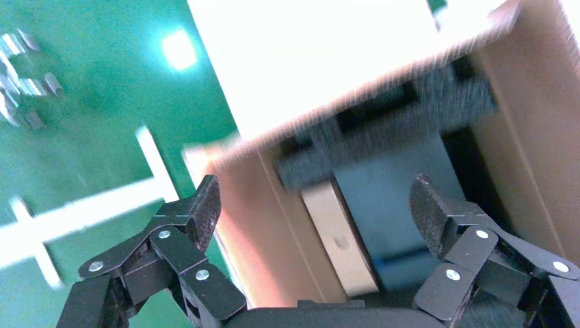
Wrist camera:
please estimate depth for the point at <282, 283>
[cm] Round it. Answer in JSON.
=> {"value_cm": 35}
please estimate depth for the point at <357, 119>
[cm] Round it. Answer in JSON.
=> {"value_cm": 38}
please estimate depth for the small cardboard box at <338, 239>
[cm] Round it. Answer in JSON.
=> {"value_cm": 47}
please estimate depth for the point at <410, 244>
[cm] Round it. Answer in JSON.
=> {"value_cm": 47}
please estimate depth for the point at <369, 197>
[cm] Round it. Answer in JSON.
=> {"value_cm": 48}
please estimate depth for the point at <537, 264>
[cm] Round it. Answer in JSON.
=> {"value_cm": 9}
